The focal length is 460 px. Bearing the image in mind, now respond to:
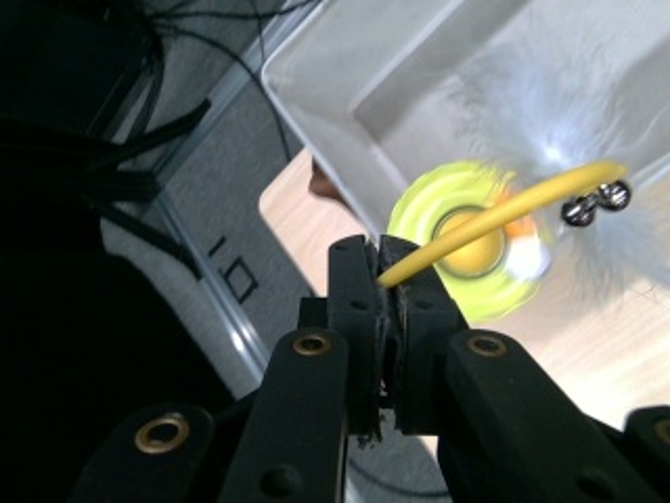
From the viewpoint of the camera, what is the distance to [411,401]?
0.277 feet

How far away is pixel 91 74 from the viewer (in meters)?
1.444

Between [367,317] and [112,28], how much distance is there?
1.649m

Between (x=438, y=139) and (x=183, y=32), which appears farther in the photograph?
(x=183, y=32)

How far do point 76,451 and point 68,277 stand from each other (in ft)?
1.723

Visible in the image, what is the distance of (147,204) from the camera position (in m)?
1.624

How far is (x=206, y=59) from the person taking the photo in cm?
146.9

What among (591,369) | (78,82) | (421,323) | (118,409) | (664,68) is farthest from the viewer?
(78,82)

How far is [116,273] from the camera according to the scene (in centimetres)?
143.2

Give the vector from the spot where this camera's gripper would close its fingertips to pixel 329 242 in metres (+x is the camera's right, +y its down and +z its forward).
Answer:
(-0.016, -0.020, 0.500)

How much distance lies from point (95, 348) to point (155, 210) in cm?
60.5

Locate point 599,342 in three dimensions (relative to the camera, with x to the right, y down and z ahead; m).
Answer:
(0.279, 0.096, 0.477)

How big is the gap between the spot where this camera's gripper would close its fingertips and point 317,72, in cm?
40.4

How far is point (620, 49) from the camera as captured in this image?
44.2 centimetres

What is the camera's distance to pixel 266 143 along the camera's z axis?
1388mm

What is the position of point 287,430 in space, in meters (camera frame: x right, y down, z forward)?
(-0.006, 0.022, 0.055)

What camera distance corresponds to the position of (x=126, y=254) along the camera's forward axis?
63.66 inches

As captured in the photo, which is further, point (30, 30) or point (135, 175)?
point (135, 175)

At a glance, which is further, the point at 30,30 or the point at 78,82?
the point at 78,82

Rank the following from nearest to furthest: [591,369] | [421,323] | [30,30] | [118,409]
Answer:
[421,323], [591,369], [118,409], [30,30]

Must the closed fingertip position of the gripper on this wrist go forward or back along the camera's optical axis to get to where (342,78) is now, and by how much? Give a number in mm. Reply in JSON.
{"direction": "forward", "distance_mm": 392}

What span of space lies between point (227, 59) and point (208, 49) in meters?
0.089

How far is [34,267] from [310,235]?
1.003m

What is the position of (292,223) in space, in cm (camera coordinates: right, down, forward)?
(-6.0, -3.9, 63.7)

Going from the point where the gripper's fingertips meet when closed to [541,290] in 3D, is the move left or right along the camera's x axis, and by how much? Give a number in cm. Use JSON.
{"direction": "right", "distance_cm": 21.7}

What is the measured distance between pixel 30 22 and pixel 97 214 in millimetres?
549

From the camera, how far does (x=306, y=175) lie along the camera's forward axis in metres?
0.622
